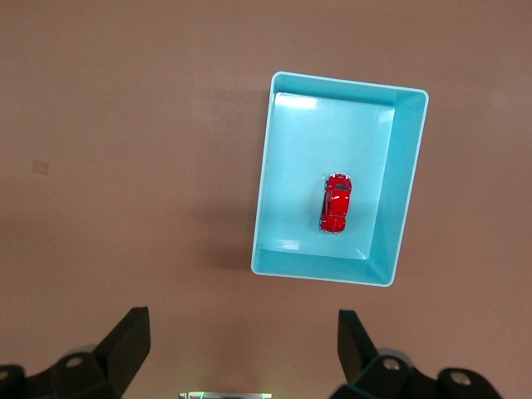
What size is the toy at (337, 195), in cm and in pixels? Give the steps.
Actual size ≈ 10.8 cm
Endpoints: (332, 232), (341, 173)
Size in pixels = √((341 - 332)² + (232 - 173)²) = 60 px
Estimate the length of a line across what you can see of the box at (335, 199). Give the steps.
Actual size ≈ 32.1 cm
Endpoints: (325, 280), (351, 82)
Size in pixels = √((351 - 325)² + (280 - 82)²) = 200 px
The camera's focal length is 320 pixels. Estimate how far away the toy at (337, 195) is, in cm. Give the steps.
Distance = focal length · actual size / size in pixels = 320 · 10.8 / 60 = 57.6 cm
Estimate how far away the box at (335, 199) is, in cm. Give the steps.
Distance = focal length · actual size / size in pixels = 320 · 32.1 / 200 = 51.4 cm
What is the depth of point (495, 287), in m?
0.65
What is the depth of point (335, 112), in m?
0.58
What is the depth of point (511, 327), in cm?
66.3
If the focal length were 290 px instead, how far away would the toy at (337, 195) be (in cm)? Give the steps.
Distance = focal length · actual size / size in pixels = 290 · 10.8 / 60 = 52.2 cm
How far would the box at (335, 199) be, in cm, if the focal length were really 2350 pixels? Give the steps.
Distance = focal length · actual size / size in pixels = 2350 · 32.1 / 200 = 377.2 cm
